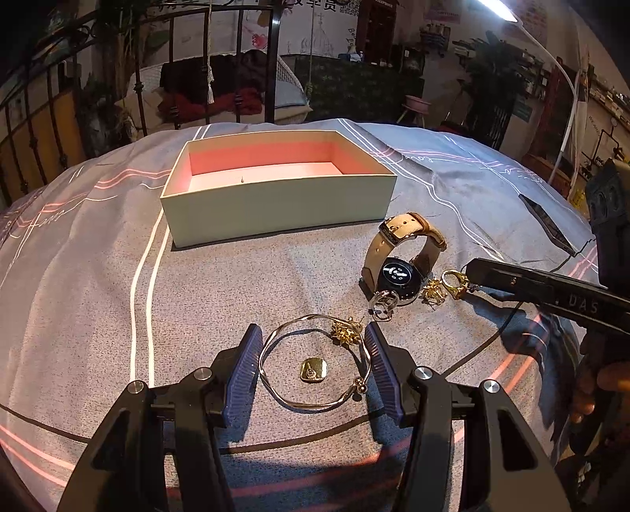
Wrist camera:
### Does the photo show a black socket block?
nope

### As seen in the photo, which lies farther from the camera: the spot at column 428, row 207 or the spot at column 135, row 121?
the spot at column 135, row 121

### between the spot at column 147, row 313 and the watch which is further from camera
the watch

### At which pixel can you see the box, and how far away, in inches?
column 276, row 205, 7.2 inches

